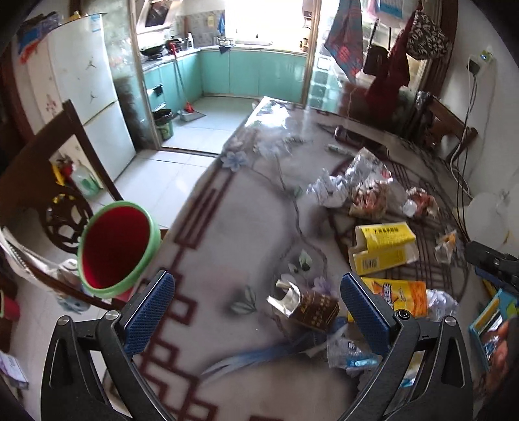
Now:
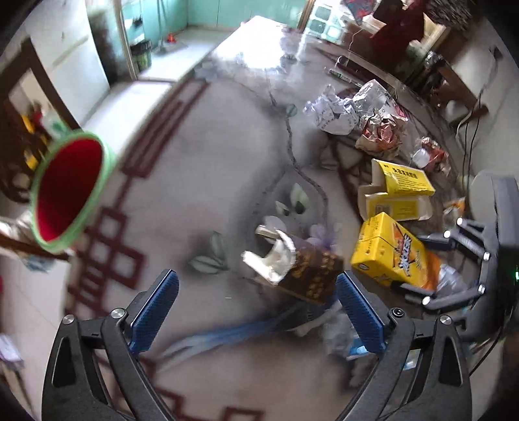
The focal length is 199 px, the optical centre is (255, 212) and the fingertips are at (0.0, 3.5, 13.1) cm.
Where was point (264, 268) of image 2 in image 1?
[280, 307]
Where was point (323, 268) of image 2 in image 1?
[322, 305]
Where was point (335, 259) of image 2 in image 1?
[330, 299]
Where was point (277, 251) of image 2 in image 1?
[289, 295]
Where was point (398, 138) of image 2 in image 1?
[384, 198]
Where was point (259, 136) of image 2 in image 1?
[274, 215]
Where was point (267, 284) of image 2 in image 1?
[283, 317]
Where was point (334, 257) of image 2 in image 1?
[330, 298]
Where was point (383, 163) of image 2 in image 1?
[365, 228]
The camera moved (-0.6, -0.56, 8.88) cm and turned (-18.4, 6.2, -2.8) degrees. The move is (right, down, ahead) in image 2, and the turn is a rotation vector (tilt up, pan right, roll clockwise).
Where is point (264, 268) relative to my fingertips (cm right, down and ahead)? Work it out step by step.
Same point in image 1: (280, 307)
Lens distortion: too large to triangulate
Depth ≈ 15.3 cm
Right of the camera = (x − centre x) × depth ÷ focal length = (264 − 255) × 15.3 ÷ 199 = 0.7 cm
Down from the camera = (y − centre y) × depth ÷ focal length = (268 − 212) × 15.3 ÷ 199 = 4.3 cm
Offset = (right, down, depth) − fingertips = (0.7, 4.3, 15.3) − (0.0, 3.5, 13.1) = (0.7, 0.8, 2.2) cm
Between the fingers? no
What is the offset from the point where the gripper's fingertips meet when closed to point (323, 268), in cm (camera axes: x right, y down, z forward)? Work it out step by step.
Same point in image 1: (322, 305)
Lens distortion: too large to triangulate
Depth ≈ 15.7 cm
Right of the camera ≈ 5.7 cm
Down from the camera ≈ 4.7 cm
Offset = (right, down, depth) − fingertips = (5.7, 4.7, 15.7) − (0.0, 3.5, 13.1) = (5.7, 1.2, 2.6) cm
Between the fingers? no
